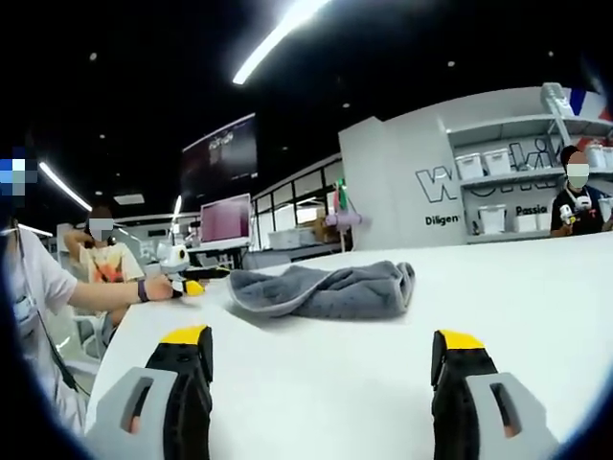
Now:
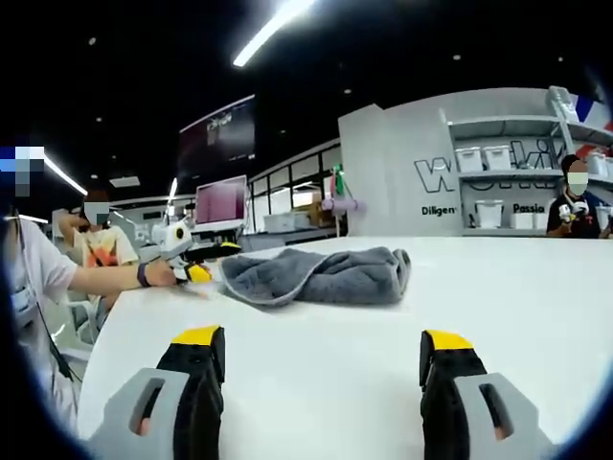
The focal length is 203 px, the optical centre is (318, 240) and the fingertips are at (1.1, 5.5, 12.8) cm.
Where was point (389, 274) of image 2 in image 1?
[393, 287]
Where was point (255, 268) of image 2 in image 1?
[261, 284]
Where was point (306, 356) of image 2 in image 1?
[312, 370]
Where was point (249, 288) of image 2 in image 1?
[254, 300]
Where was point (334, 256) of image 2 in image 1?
[338, 272]
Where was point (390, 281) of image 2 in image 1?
[393, 295]
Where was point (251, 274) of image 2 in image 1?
[257, 288]
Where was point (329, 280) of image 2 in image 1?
[334, 296]
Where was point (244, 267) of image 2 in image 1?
[251, 281]
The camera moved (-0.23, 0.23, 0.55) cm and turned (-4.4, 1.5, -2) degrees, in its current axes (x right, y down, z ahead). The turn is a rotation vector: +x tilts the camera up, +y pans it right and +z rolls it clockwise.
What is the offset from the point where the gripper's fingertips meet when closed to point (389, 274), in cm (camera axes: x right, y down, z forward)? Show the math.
Match in image 1: (393, 287)
Lens distortion: small
With the camera's turn undone = (393, 287) rotated by (4.4, -1.5, 2) degrees = (385, 273)
Disparity in x = 385 - 389 = -4 px, too small to triangulate
Estimated depth ≈ 22.9 cm
Right of the camera ≈ 8.5 cm
Down from the camera ≈ 4.0 cm
Offset = (right, down, depth) - fingertips = (8.5, 4.0, 22.9) - (1.1, 5.5, 12.8) = (7.4, -1.5, 10.1) cm
Would the fingertips close on that exact spot? no
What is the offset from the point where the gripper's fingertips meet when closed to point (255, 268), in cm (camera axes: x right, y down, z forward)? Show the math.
Match in image 1: (261, 284)
Lens distortion: small
With the camera's turn undone = (261, 284) rotated by (4.4, -1.5, 2) degrees = (255, 266)
Disparity in y = 266 - 268 = -2 px, too small to triangulate
Estimated depth ≈ 32.1 cm
Right of the camera ≈ -10.4 cm
Down from the camera ≈ 4.6 cm
Offset = (right, down, depth) - fingertips = (-10.4, 4.6, 32.1) - (1.1, 5.5, 12.8) = (-11.5, -0.9, 19.3) cm
Would the fingertips close on that exact spot? no
